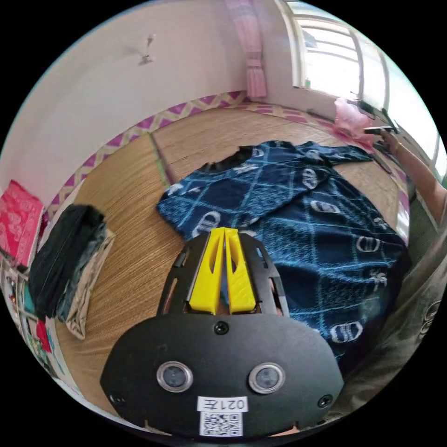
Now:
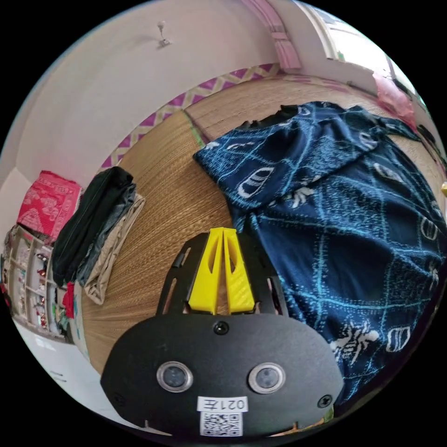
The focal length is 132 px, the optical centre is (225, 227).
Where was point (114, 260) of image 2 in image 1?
[90, 296]
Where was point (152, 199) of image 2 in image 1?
[122, 236]
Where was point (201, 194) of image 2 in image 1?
[168, 237]
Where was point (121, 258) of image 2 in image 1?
[97, 293]
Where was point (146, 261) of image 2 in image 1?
[124, 297]
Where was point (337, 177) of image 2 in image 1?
[275, 219]
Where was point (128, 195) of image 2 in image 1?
[99, 232]
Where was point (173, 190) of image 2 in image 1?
[143, 231]
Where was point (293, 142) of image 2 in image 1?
[244, 189]
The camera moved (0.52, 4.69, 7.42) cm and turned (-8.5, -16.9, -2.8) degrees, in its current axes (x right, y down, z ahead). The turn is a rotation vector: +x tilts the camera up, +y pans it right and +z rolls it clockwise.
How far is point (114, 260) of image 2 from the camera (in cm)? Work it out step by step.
Match in image 1: (90, 296)
Lens distortion: too large to triangulate
Depth ≈ 35.2 cm
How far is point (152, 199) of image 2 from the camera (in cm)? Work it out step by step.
Match in image 1: (122, 236)
Lens distortion: too large to triangulate
Depth ≈ 39.1 cm
